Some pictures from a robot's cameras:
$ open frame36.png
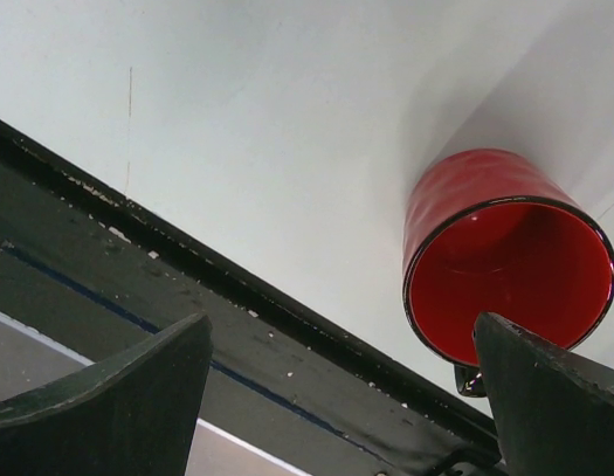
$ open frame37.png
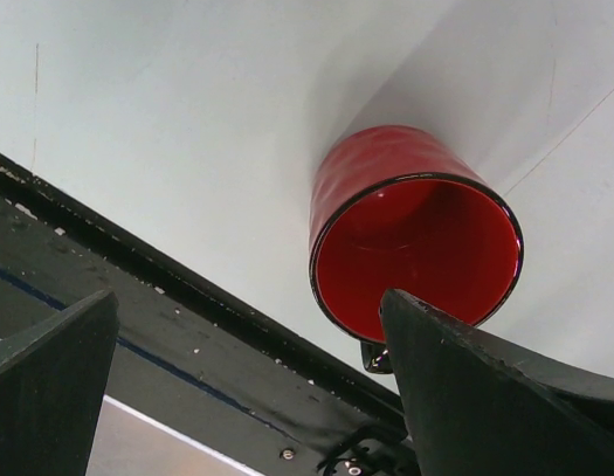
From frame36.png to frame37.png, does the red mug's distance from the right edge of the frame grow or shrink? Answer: Grow.
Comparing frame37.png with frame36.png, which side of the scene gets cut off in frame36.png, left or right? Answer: Right.
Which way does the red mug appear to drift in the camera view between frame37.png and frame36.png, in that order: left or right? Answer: Right.
